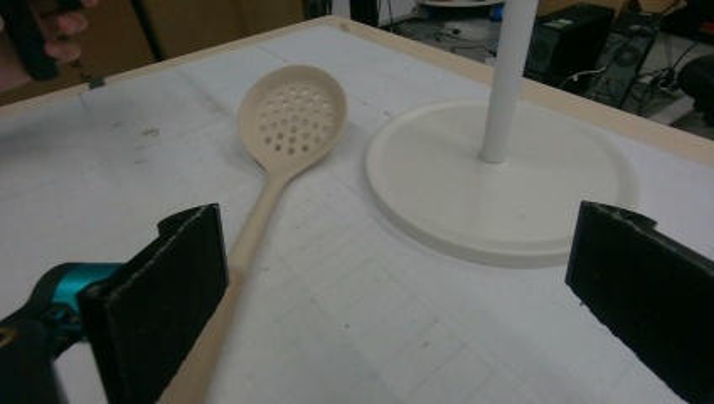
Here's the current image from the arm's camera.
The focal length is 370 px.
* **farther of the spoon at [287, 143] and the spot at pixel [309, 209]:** The spoon at [287, 143].
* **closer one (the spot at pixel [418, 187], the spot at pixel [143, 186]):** The spot at pixel [418, 187].
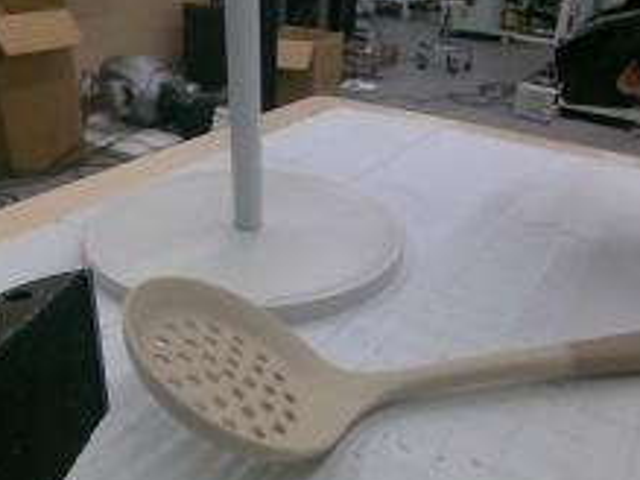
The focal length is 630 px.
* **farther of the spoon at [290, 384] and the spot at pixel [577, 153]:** The spot at pixel [577, 153].
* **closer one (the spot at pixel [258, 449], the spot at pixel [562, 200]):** The spot at pixel [258, 449].
